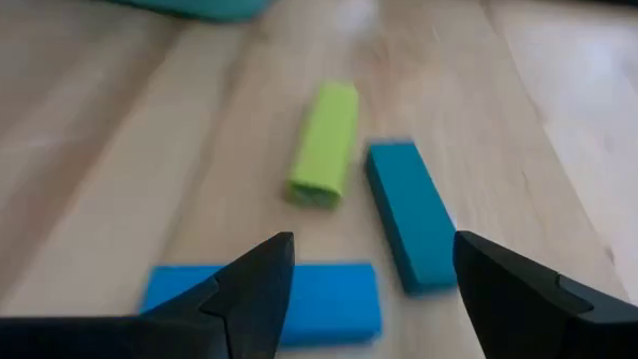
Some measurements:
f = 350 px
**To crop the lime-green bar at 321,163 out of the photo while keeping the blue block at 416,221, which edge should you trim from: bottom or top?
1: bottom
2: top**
2

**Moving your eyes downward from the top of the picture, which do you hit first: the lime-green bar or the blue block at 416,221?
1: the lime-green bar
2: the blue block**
1

